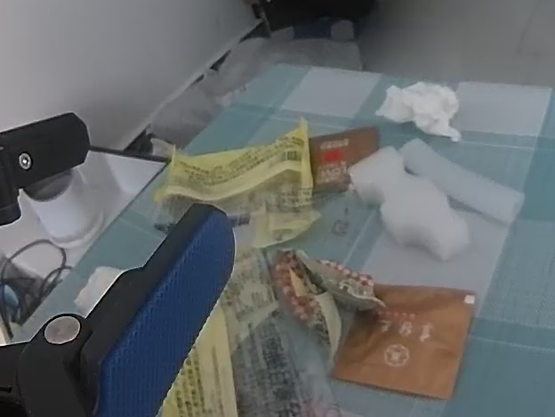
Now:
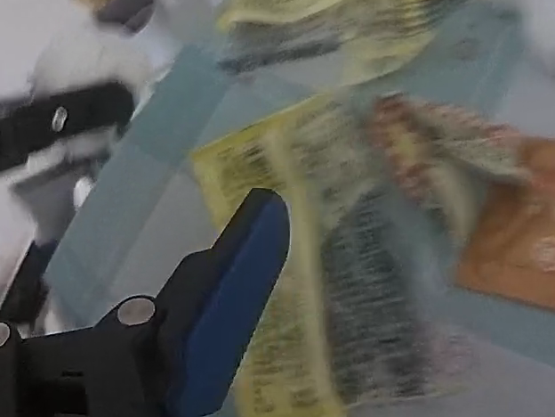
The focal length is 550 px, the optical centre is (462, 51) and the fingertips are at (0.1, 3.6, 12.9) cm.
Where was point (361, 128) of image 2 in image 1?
[266, 272]
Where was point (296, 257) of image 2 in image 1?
[216, 356]
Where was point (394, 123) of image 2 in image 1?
[290, 270]
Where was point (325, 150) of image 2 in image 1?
[239, 285]
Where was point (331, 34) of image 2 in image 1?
[244, 211]
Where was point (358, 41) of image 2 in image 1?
[265, 217]
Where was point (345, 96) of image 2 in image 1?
[255, 252]
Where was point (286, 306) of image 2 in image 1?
[208, 387]
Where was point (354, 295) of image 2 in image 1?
[258, 380]
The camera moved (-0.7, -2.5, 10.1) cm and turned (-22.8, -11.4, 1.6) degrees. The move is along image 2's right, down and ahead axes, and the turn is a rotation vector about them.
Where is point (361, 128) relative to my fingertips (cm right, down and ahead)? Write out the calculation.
Match in image 1: (266, 272)
Lens distortion: too large to triangulate
Estimated depth ≈ 21.5 cm
Right of the camera = (x - centre x) * depth / focal length = (361 - 462) * 21.5 / 550 = -3.9 cm
Down from the camera = (y - centre y) * depth / focal length = (128 - 51) * 21.5 / 550 = 3.0 cm
From the fingertips = (right, down, depth) - fingertips = (-3.9, 3.0, 21.5) - (0.1, 3.6, 12.9) = (-4.0, -0.6, 8.6) cm
Between the fingers? no
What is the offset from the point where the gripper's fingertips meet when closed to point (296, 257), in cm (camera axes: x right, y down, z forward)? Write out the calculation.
Match in image 1: (216, 356)
Lens distortion: too large to triangulate
Estimated depth ≈ 19.5 cm
Right of the camera ≈ -6.4 cm
Down from the camera ≈ 8.0 cm
From the fingertips = (right, down, depth) - fingertips = (-6.4, 8.0, 19.5) - (0.1, 3.6, 12.9) = (-6.5, 4.4, 6.6) cm
Between the fingers? no
